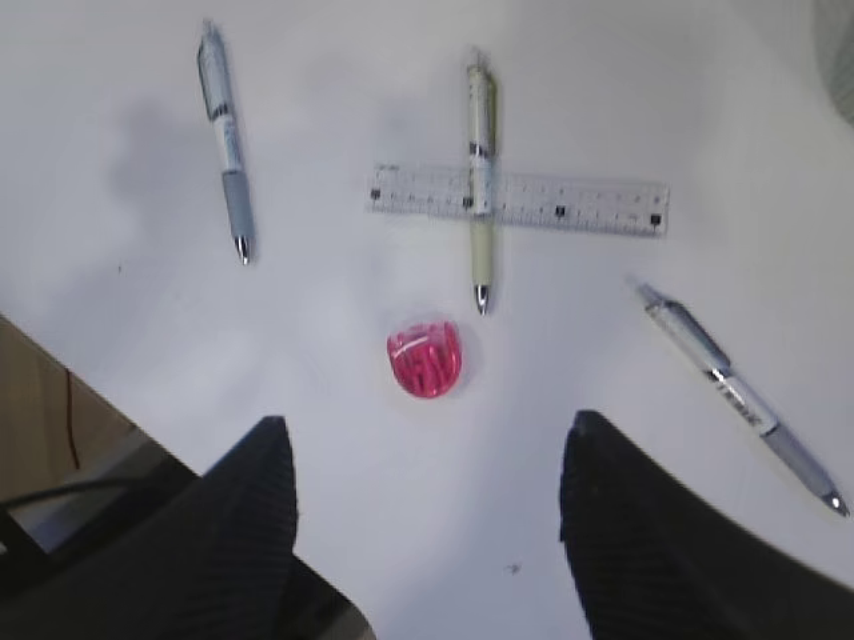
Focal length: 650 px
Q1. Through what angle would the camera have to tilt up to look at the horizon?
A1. approximately 80°

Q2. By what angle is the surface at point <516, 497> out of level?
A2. approximately 0°

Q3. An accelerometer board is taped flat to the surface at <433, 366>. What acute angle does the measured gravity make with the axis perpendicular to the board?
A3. approximately 5°

